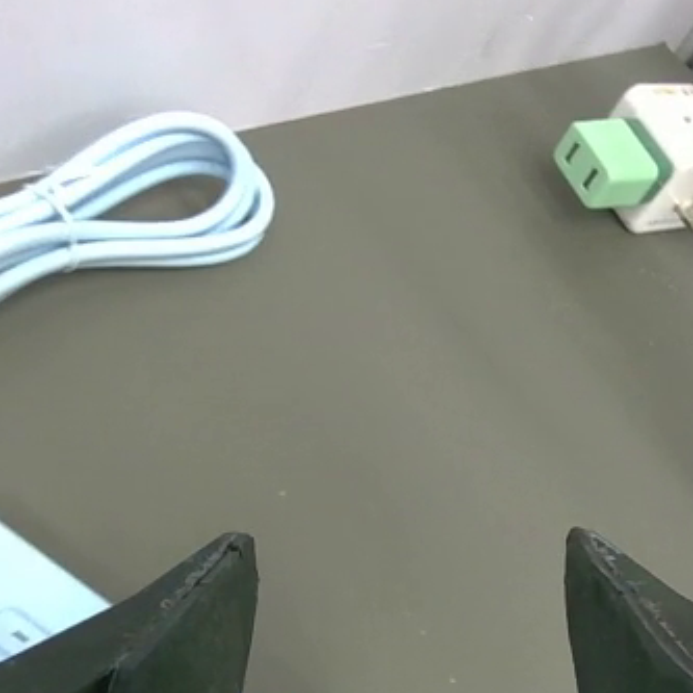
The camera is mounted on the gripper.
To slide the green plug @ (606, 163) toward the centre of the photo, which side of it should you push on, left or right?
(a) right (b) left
a
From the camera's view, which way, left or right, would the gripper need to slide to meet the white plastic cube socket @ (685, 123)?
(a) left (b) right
b
